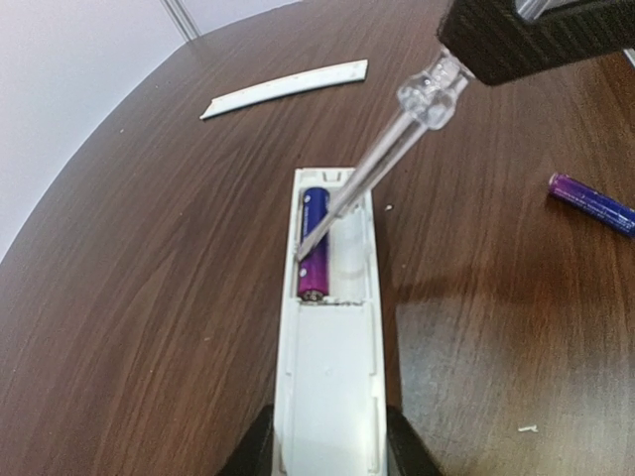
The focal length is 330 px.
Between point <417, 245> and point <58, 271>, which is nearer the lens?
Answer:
point <417, 245>
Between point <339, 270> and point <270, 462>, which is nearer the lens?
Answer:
point <270, 462>
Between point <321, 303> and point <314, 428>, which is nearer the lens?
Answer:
point <314, 428>
